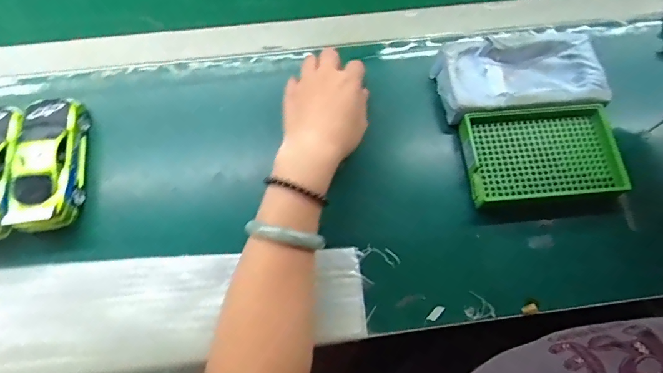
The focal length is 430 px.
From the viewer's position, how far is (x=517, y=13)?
49.7 centimetres

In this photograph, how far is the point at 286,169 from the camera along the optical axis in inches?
13.34

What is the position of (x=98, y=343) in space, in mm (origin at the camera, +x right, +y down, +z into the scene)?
(-194, 131, 356)

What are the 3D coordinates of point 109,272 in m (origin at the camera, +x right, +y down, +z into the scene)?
(-0.194, 0.075, 0.374)

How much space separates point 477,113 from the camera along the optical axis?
416 mm

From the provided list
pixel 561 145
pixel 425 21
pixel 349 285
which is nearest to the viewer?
pixel 349 285

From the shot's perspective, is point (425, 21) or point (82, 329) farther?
point (425, 21)

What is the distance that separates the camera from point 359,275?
38.3cm

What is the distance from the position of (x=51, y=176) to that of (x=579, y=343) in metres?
0.431

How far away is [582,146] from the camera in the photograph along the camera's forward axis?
41.7 centimetres

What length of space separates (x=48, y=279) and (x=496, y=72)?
18.24 inches

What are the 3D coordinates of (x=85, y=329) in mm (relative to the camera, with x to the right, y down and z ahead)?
(-207, 120, 360)

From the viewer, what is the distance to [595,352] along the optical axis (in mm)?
264

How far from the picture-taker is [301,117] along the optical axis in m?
0.361

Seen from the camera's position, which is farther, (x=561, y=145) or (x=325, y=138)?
(x=561, y=145)

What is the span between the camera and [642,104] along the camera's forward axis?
50.1cm

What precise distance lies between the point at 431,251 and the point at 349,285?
3.45 inches

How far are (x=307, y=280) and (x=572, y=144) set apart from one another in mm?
289

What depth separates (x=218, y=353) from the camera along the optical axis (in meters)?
0.334

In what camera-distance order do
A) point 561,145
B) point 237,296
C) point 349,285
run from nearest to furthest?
1. point 237,296
2. point 349,285
3. point 561,145

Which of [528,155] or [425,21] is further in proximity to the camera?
[425,21]

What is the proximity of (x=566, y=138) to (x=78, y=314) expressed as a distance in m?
0.475
